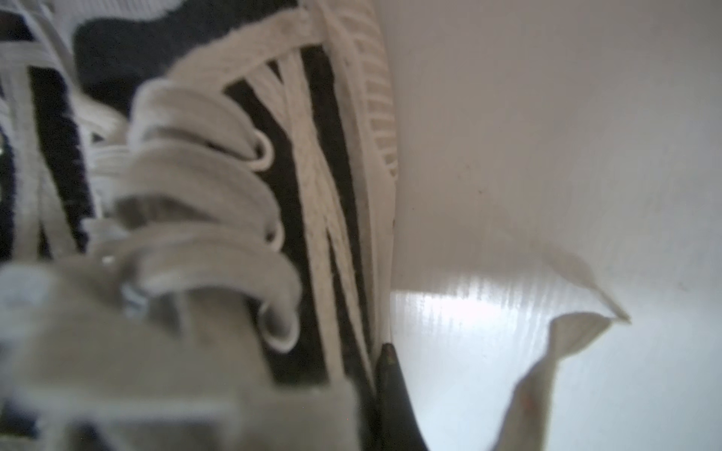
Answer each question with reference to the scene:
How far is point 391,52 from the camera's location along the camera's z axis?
0.09 m

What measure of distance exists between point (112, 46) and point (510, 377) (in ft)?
0.67

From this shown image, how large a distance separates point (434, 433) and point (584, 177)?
134 millimetres

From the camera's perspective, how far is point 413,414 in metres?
0.07

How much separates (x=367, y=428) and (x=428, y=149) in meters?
0.08

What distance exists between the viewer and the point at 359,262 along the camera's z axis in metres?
0.09

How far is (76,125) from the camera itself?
0.10 meters

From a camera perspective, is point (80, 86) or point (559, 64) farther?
point (80, 86)

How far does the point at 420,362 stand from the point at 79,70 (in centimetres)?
18.2

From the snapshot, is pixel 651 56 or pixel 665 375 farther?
pixel 665 375

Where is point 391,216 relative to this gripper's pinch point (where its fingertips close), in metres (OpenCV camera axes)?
(0.010, -0.053, 0.006)

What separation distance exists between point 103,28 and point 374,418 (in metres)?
0.15

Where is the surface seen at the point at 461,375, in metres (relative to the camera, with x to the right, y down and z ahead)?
(0.046, 0.068, 0.120)

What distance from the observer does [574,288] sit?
0.10 m

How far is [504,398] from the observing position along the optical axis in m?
0.12

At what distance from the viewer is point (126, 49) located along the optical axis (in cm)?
9.1

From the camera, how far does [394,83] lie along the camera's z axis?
0.09 meters

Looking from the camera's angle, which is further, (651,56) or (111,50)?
(111,50)

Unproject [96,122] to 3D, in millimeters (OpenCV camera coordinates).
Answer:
(-108, -37, 101)

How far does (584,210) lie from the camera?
0.09 m

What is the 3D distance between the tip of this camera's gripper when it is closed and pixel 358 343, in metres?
0.02

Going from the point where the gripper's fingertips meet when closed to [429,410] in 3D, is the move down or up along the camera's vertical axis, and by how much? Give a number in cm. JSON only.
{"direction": "down", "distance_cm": 4.0}

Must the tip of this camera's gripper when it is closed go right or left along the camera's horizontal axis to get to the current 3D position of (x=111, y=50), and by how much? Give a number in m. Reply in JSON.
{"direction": "left", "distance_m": 0.094}

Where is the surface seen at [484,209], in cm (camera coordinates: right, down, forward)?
(4.5, -0.4, 9.6)

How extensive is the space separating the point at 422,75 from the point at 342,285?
7.3 cm
